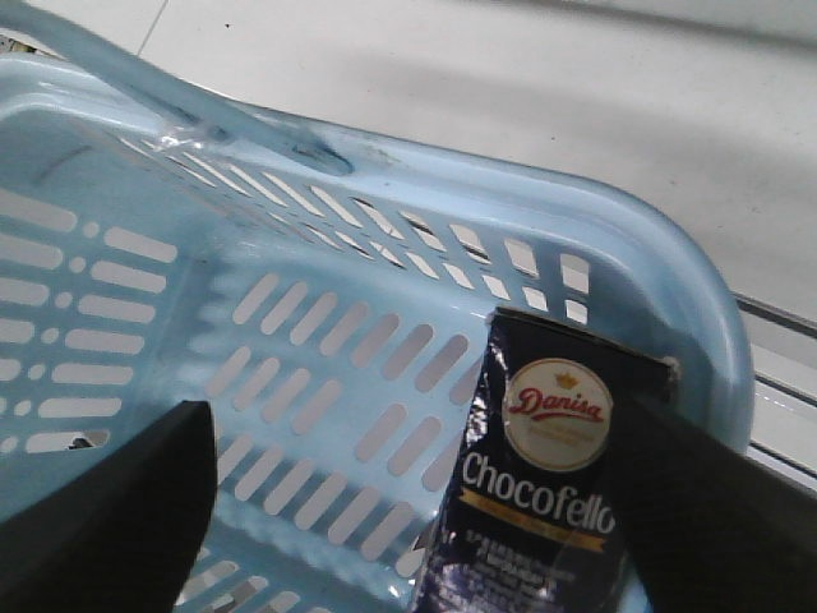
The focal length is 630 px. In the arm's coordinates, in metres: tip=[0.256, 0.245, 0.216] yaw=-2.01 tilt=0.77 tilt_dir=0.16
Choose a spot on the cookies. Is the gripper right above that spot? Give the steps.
Cookies: at (550, 497)
Where the gripper would land: (493, 444)
Gap right in the picture ≈ 0.013 m
Gap up in the picture ≈ -0.013 m
Picture right, in the arm's axes = (cos(yaw), sin(yaw)) = (cos(-2.01), sin(-2.01)) = (-0.425, -0.905)
Picture up, in the arm's axes = (-sin(yaw), cos(yaw)) = (0.905, -0.425)
Move = gap right · picture right + gap up · picture up = 0.013 · (-0.425, -0.905) + (-0.013) · (0.905, -0.425) = (-0.017, -0.006) m
Target = tip + move = (0.256, 0.245) + (-0.017, -0.006) = (0.239, 0.239) m
Length of the move = √((-0.017)² + (-0.006)²) = 0.018 m
Lined up (within 0.02 m)? 0.018 < 0.02, so yes
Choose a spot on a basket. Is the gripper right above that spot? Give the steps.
Basket: at (319, 356)
Where the gripper would land: (493, 444)
Gap right in the picture ≈ -0.150 m
Gap up in the picture ≈ 0.046 m
Picture right, in the arm's axes = (cos(yaw), sin(yaw)) = (cos(-2.01), sin(-2.01)) = (-0.425, -0.905)
Picture up, in the arm's axes = (-sin(yaw), cos(yaw)) = (0.905, -0.425)
Move = gap right · picture right + gap up · picture up = -0.150 · (-0.425, -0.905) + 0.046 · (0.905, -0.425) = (0.105, 0.116) m
Target = tip + move = (0.256, 0.245) + (0.105, 0.116) = (0.361, 0.361) m
Length of the move = √(0.105² + 0.116²) = 0.156 m
Lined up (within 0.02 m)? 0.156 ≥ 0.02, so no
